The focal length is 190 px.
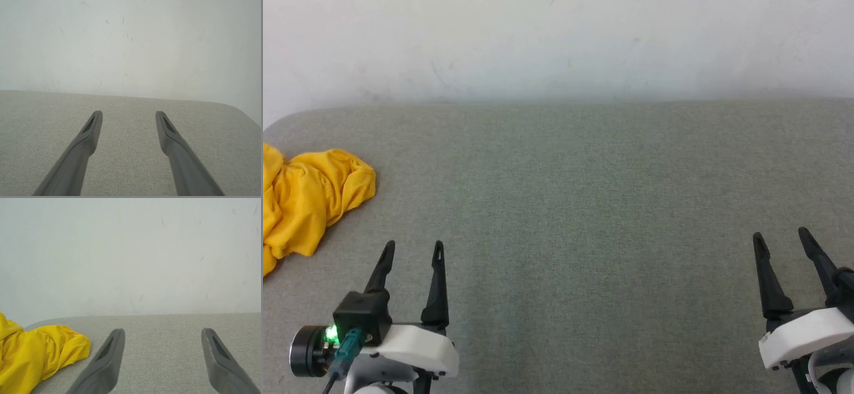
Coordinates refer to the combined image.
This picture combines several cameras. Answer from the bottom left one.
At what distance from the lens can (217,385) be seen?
0.238ft

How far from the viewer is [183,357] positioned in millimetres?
321

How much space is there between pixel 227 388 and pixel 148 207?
0.55 m

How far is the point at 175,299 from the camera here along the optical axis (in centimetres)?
64.0

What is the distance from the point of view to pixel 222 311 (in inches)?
24.66

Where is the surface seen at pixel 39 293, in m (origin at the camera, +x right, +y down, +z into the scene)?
(-0.300, -0.005, 0.709)

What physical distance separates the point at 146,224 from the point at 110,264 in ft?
0.55

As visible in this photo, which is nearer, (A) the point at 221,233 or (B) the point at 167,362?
(B) the point at 167,362

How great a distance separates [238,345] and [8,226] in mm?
695

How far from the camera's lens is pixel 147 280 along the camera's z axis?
62.9cm

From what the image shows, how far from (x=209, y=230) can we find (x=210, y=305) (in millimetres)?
250

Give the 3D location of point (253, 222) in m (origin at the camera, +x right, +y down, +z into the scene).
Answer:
(0.351, -0.216, 0.499)

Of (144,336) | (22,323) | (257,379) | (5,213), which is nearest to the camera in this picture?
(257,379)

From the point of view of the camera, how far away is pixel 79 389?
6.8 cm

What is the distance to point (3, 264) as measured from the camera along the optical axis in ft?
2.24

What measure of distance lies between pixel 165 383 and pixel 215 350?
0.741 feet

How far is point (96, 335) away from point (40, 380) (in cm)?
14.0

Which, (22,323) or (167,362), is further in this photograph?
(22,323)

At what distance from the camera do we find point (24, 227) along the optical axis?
0.62 metres

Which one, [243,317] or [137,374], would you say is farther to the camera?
[243,317]

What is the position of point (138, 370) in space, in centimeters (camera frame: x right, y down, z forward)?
(1.3, 12.4, 31.1)

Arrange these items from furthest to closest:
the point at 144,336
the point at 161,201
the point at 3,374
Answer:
the point at 161,201 → the point at 144,336 → the point at 3,374

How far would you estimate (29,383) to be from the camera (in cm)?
30.0
